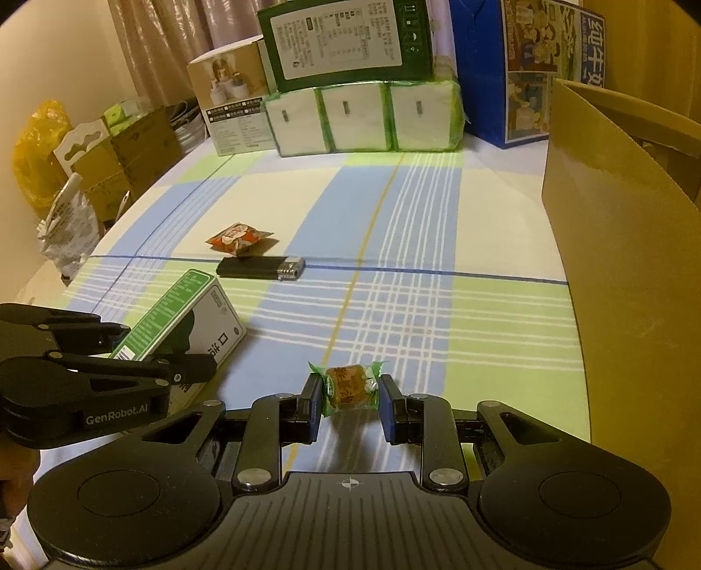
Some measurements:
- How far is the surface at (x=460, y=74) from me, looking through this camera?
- about 13.7 in
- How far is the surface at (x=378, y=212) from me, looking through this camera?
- about 12.0 in
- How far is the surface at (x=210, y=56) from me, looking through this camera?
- about 13.8 in
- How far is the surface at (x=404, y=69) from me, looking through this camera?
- about 12.1 in
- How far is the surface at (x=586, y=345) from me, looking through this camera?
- about 6.5 in
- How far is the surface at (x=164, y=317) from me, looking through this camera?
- about 6.9 in
